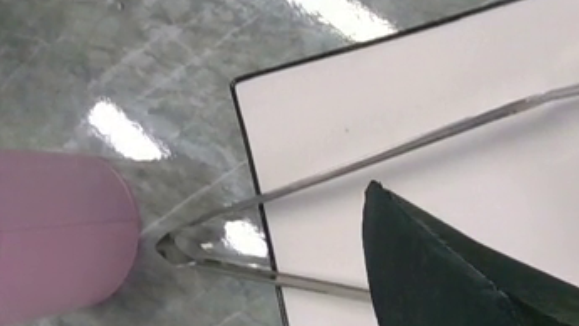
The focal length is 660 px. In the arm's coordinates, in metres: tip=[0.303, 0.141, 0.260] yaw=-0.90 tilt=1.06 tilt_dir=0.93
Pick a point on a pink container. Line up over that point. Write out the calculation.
Pink container: at (64, 215)
Where the gripper would land: (375, 201)
Offset right in the picture ≈ -0.154 m
Offset up in the picture ≈ -0.008 m
Picture right, in the arm's axes = (cos(yaw), sin(yaw)) = (cos(-0.90), sin(-0.90)) = (0.622, -0.783)
Picture up, in the arm's axes = (-sin(yaw), cos(yaw)) = (0.783, 0.622)
Move = offset right · picture right + offset up · picture up = -0.154 · (0.622, -0.783) + (-0.008) · (0.783, 0.622) = (-0.102, 0.116) m
New position = tip + move = (0.303, 0.141) + (-0.102, 0.116) = (0.201, 0.257) m
Distance to move = √((-0.102)² + 0.116²) = 0.154 m
Lined up before moving (within 0.02 m)? 0.154 ≥ 0.02, so no
